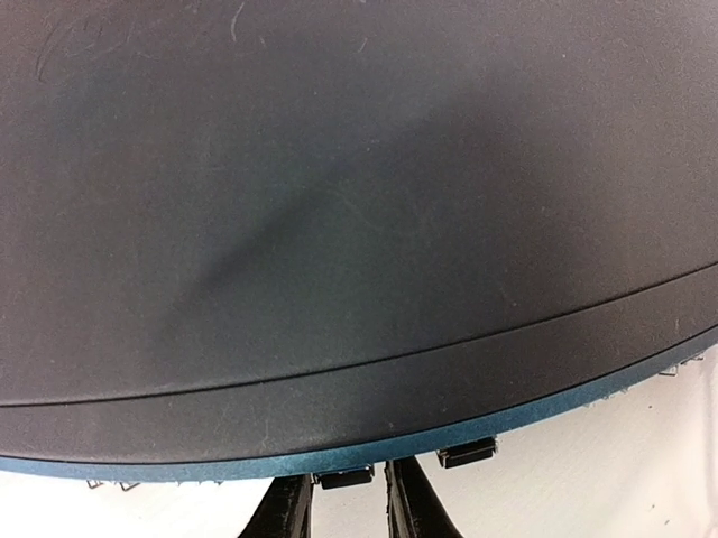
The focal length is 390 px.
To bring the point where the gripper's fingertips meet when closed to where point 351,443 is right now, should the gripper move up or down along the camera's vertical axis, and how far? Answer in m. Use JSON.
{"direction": "up", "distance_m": 0.018}

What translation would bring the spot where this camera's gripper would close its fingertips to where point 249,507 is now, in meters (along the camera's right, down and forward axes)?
(-0.033, 0.027, 0.015)

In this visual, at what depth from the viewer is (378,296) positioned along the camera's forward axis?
75 millimetres

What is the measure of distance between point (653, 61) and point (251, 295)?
0.134 meters

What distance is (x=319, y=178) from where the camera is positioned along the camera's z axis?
0.263ft

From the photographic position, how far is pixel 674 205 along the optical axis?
7.4 cm

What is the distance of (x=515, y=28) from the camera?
85 millimetres

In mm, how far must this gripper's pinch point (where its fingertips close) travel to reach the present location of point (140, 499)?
85

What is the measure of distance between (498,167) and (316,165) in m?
0.040

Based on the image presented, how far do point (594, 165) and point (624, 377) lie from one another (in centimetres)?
5.0

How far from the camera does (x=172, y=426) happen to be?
0.239 ft

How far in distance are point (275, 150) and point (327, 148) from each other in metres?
0.012

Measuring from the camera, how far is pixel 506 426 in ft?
0.230

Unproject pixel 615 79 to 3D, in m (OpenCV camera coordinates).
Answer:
(0.074, -0.053, 0.081)

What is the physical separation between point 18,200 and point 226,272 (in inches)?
3.17

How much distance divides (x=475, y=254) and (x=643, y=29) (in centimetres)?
10.4

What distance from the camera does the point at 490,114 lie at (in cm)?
8.1

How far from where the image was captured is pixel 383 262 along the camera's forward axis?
0.250ft

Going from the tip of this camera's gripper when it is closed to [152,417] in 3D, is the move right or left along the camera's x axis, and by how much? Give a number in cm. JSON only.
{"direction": "left", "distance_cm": 4.3}

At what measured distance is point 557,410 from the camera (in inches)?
2.73

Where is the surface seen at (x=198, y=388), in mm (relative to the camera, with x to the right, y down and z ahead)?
(-32, 25, 74)

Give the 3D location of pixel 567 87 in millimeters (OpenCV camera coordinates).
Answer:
(56, -47, 81)

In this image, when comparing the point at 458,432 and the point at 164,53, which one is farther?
the point at 164,53
